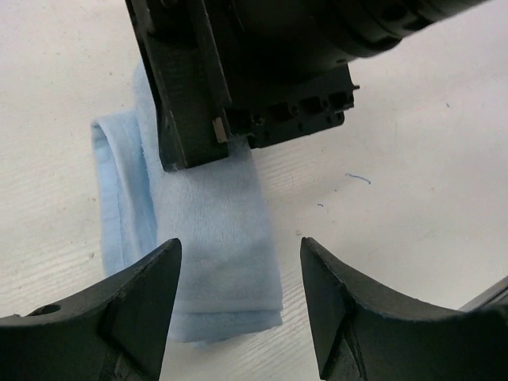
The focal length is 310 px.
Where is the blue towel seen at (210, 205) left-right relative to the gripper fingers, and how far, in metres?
Left 0.014 metres.
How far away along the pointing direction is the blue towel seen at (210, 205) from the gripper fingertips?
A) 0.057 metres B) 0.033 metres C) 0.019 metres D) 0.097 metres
B
